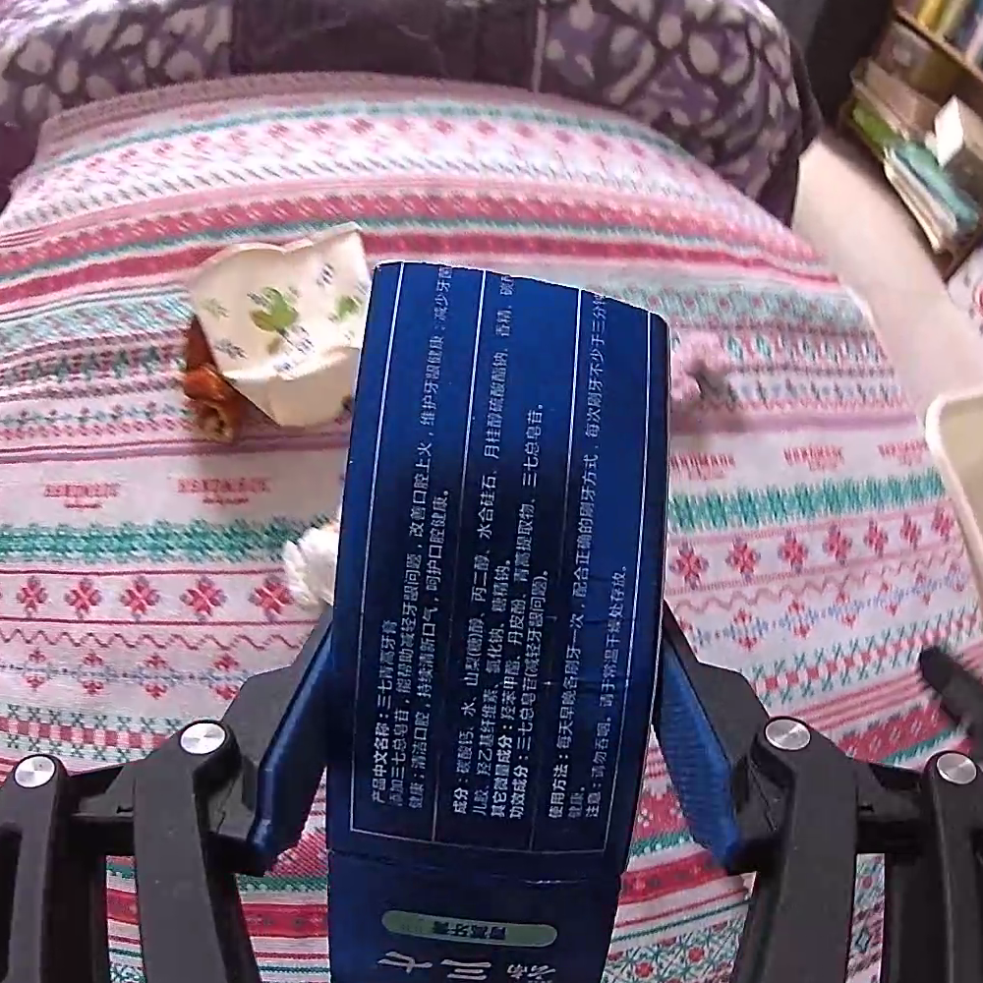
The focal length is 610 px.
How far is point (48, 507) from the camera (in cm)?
22.8
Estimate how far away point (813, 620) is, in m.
0.25
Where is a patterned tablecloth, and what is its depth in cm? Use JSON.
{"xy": [66, 528], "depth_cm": 22.6}
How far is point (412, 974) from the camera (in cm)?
8.6
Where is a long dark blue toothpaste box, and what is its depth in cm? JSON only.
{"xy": [498, 607], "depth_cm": 9.8}
